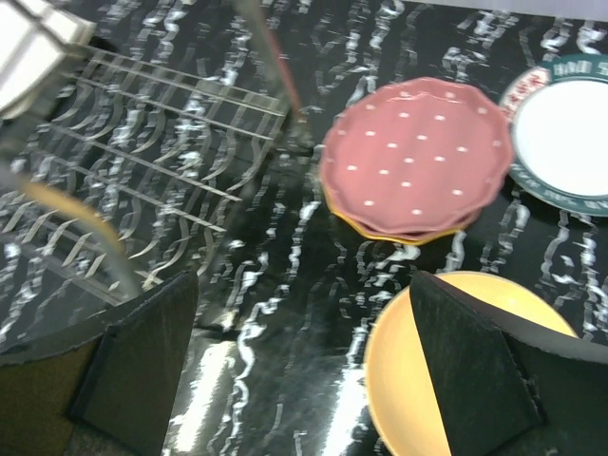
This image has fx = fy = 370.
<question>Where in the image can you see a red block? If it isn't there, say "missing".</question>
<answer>missing</answer>
<question>Can you see a tan plate? Write 1 for yes and 0 for no.</question>
<answer>1</answer>
